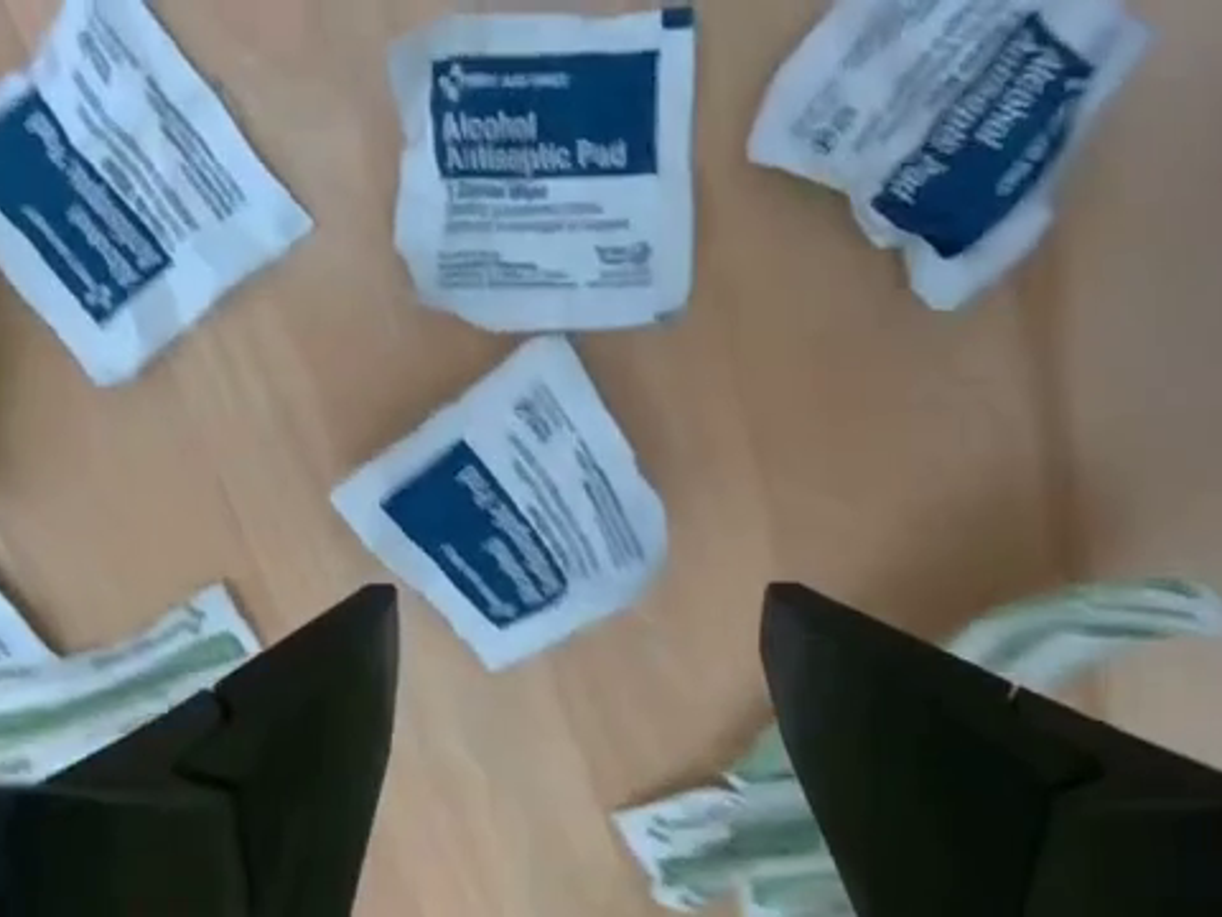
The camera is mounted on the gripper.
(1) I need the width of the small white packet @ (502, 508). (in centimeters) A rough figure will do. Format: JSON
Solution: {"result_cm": 5}
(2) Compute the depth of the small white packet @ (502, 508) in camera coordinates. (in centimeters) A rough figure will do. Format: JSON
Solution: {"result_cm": 15}
